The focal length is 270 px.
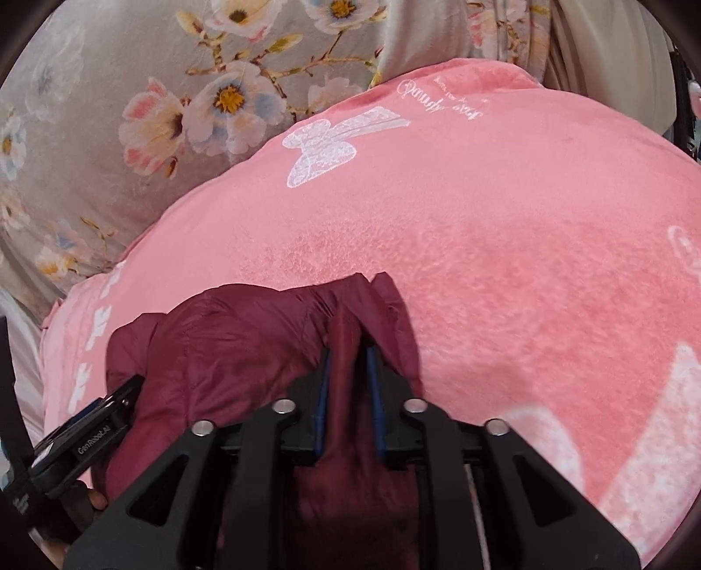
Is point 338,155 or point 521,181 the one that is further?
point 338,155

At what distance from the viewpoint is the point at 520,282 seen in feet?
0.447

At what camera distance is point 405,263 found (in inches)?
7.16

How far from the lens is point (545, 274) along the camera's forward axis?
0.432 ft

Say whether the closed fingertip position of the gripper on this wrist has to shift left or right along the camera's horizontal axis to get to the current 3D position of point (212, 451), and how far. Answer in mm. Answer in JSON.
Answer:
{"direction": "left", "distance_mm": 40}

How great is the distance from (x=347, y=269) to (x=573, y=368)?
16.3 centimetres

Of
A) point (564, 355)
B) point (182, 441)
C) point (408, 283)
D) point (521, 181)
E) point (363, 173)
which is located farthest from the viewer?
point (363, 173)

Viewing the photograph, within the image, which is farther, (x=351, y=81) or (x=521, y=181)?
(x=351, y=81)

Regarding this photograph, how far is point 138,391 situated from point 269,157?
18.69 inches

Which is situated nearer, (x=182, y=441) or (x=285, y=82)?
(x=182, y=441)

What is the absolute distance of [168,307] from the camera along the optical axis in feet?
0.963

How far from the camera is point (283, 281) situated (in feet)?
0.735

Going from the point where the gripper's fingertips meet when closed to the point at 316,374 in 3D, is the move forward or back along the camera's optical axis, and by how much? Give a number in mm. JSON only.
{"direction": "back", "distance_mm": 34}

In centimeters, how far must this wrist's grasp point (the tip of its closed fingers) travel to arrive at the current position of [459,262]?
9.3

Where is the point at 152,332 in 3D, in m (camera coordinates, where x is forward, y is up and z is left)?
(0.176, -0.038, 0.162)

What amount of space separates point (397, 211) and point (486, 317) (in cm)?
12.6

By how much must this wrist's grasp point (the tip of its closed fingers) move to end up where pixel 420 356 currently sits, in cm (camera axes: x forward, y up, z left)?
(0.6, 0.0, -3.6)

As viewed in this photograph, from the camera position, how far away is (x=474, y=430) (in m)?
0.068

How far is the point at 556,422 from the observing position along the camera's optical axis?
8.3cm

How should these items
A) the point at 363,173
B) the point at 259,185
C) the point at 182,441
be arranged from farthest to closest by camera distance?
1. the point at 259,185
2. the point at 363,173
3. the point at 182,441

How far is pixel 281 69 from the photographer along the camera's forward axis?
1.330ft

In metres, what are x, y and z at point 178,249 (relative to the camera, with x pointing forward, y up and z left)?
(0.382, 0.061, 0.284)

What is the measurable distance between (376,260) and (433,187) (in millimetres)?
97

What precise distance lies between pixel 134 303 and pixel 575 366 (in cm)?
55.4

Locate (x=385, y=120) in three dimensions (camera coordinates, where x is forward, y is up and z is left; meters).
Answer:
(0.401, 0.285, -0.061)

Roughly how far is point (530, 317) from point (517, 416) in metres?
0.054

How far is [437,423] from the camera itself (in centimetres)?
6.8
